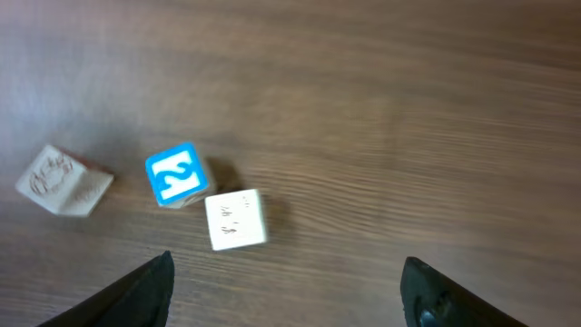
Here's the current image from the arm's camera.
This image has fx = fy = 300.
Q1. Quick sanity check: is the animal cube at 64,183 closer than 0.09m to the end effector tips?
A1. nope

